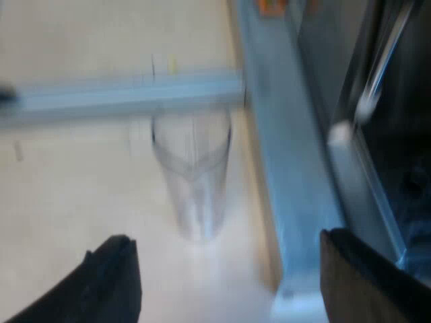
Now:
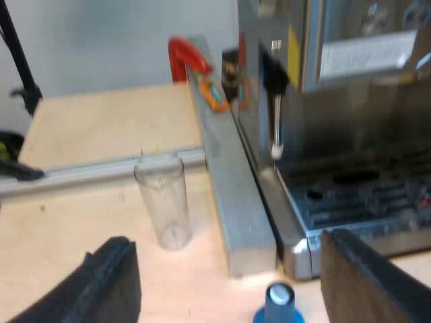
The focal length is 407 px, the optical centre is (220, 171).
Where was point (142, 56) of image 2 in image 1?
out of view
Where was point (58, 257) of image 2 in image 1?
[38, 231]
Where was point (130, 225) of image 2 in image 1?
[138, 191]
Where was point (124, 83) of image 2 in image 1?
out of view
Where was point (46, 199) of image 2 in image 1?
[22, 139]
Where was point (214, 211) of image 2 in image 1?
[253, 180]
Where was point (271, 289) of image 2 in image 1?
out of view
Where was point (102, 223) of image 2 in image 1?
[98, 183]
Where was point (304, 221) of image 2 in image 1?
[399, 228]
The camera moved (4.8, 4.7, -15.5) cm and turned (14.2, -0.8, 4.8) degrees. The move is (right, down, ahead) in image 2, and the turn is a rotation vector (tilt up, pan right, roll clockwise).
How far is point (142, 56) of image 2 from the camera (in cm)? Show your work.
In image 1: out of view, so can't triangulate
Estimated depth: about 126.7 cm
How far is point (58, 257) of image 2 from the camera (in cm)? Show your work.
In image 1: (38, 231)
Lens distortion: small
With the camera's turn undone = (38, 231) rotated by (-14.2, 0.8, -4.8) degrees = (42, 356)
Shift in y = 356 - 257 = 99 px
Pixels from centre = 356 - 171 = 185 px
Depth = (focal length * move down - pixels from centre * move ahead) / shift = (407 * 4.7 - 185 * (-15.5)) / 99 = (1912.9 - (-2867.5)) / 99 = 4780.4 / 99 = 48.3 cm
